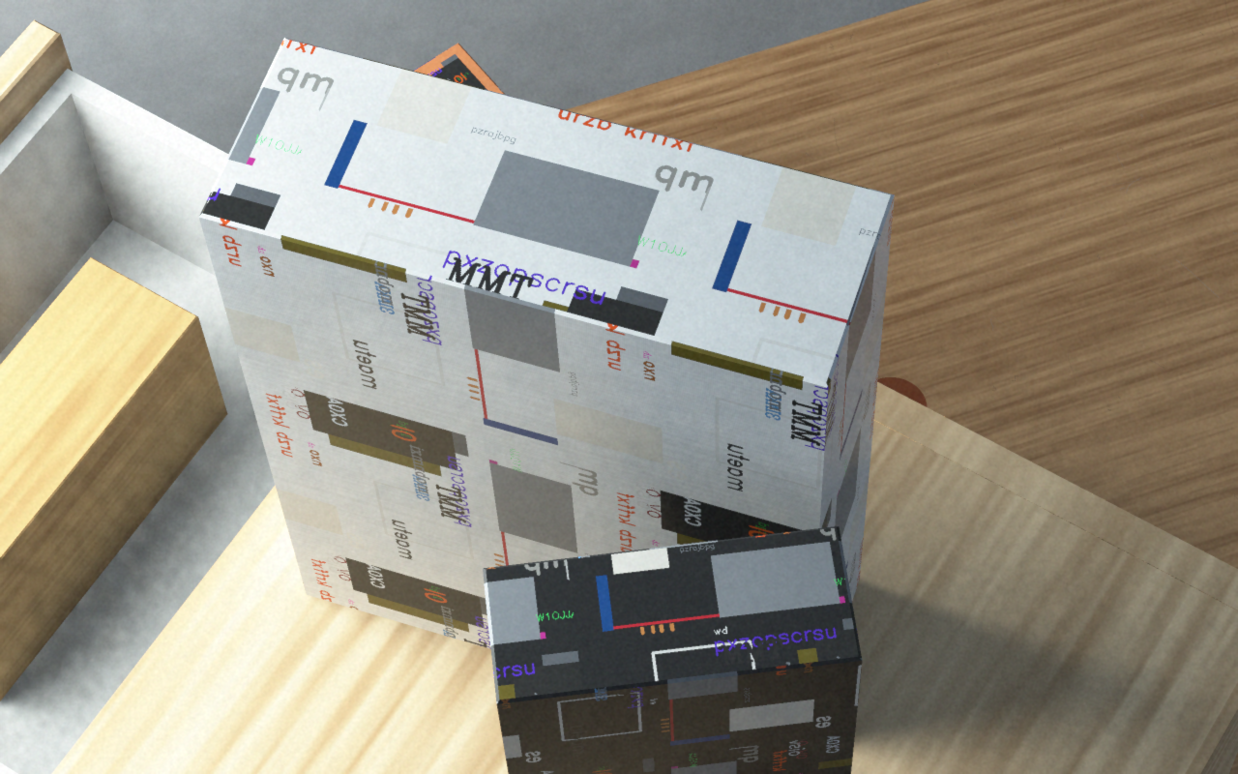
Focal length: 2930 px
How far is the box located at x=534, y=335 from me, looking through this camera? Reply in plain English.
It's about 28.5 inches away.

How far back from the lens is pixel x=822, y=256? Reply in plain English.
Close to 28.2 inches.

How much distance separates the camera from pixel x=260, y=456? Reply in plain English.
Roughly 42.4 inches from the viewpoint.

